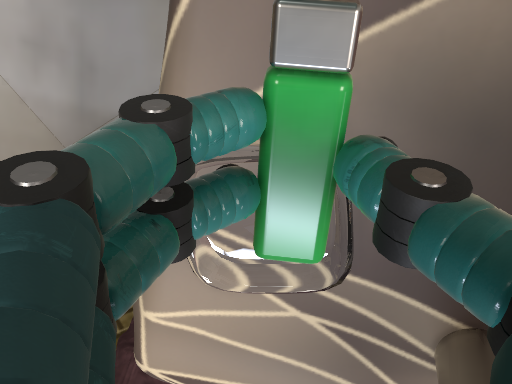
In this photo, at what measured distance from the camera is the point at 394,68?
27.2 centimetres

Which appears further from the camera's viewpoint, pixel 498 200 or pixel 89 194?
pixel 498 200

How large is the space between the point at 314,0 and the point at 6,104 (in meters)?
0.845

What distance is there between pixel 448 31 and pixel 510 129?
73 millimetres

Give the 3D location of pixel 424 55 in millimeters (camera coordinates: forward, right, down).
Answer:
(266, 95, -77)

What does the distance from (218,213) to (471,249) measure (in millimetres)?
60

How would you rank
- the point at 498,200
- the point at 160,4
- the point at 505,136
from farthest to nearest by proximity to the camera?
the point at 160,4
the point at 498,200
the point at 505,136

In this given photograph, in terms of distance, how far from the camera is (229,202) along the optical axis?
0.404 ft

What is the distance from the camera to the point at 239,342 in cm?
41.7

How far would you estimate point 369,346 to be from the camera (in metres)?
0.399

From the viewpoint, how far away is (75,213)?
0.073 m

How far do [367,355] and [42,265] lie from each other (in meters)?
0.389

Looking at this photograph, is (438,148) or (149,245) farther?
(438,148)

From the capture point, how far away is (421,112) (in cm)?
28.4

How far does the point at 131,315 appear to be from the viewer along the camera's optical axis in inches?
30.22

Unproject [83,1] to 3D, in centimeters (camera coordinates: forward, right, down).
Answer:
(70.3, -25.6, -28.2)

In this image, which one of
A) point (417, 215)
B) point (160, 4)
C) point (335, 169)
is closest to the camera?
point (417, 215)

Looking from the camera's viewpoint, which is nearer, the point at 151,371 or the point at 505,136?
the point at 505,136

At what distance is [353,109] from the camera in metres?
0.289

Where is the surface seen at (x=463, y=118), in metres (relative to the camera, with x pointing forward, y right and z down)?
(0.283, 0.124, -0.044)

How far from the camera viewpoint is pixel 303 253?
14.0 centimetres

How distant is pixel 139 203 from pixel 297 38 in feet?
0.167

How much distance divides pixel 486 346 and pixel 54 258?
1.207ft
